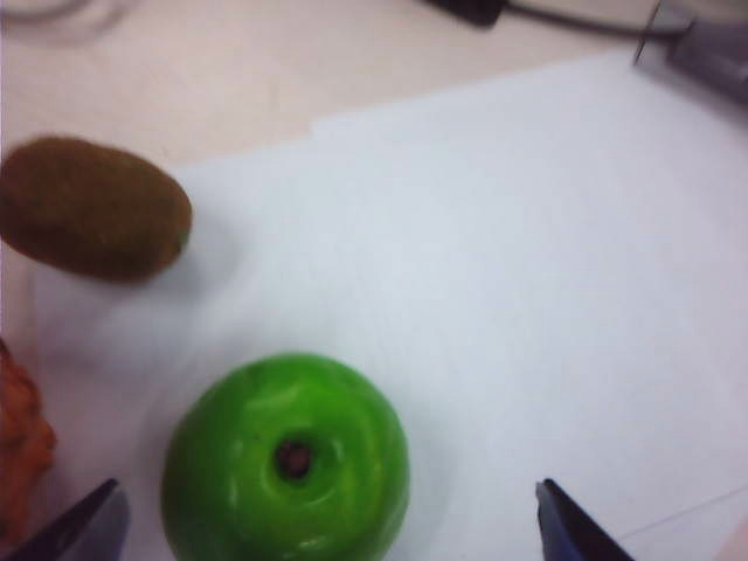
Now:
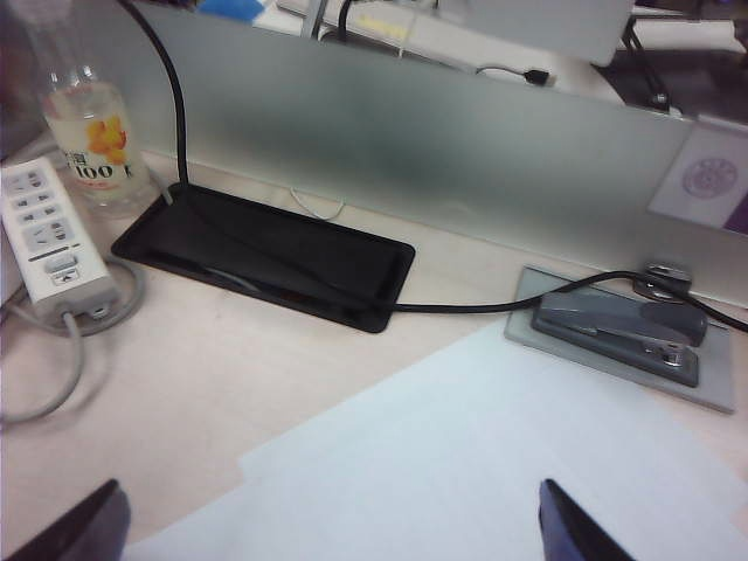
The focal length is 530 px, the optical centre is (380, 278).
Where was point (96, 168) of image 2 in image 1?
out of view
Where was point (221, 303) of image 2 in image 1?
out of view
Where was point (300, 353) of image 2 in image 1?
[387, 29]
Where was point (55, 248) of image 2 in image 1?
out of view
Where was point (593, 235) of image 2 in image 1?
out of view
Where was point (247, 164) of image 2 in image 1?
out of view
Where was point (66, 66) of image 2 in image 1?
out of view
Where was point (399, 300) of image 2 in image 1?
[509, 0]
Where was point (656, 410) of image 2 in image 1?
out of view
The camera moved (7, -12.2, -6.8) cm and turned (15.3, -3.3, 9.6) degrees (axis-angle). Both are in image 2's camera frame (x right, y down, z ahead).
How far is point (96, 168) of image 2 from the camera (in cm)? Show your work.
Same point in image 1: out of view, so can't triangulate
Depth by eye ~ 46.8 cm
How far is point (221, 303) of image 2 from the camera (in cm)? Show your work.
Same point in image 1: out of view, so can't triangulate
Depth by eye ~ 45.3 cm
